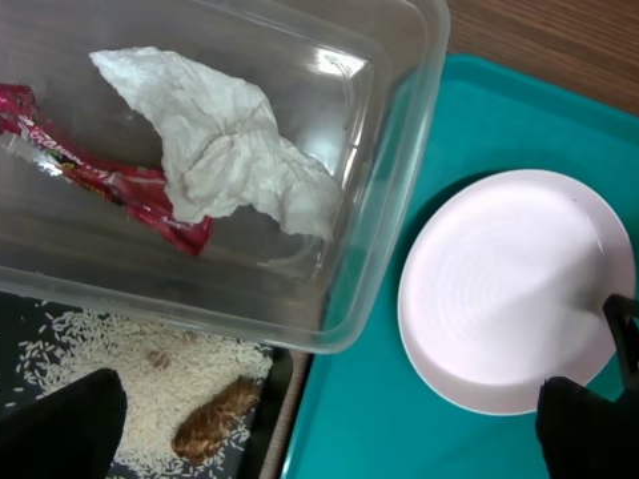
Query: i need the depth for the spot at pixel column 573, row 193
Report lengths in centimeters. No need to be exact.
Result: 32 centimeters.
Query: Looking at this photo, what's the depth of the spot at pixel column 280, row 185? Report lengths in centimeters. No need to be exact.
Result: 28 centimeters.
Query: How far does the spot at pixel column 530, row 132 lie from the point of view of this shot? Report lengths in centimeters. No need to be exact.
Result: 32 centimeters.
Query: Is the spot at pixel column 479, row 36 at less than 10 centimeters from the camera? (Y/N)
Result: N.
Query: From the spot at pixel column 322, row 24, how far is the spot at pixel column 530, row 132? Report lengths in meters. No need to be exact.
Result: 0.17 meters.
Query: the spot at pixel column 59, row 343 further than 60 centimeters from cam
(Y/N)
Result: N.
